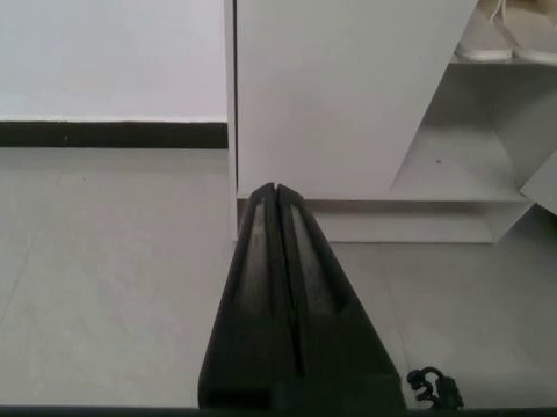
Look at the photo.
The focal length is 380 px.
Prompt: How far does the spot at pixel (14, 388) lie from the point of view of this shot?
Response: 444 mm

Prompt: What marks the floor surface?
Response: Thin, faint straight lines like tile joints run across it.

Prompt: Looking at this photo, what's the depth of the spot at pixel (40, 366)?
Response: 463 mm

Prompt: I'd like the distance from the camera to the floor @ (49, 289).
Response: 526 mm

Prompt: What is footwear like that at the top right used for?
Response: It is worn on the feet to protect them while walking.

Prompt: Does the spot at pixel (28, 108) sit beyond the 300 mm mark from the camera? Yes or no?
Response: Yes

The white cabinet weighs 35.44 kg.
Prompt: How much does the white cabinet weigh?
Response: The white cabinet weighs 35.44 kg.

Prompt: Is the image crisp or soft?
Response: The image looks somewhat soft, with little fine detail.

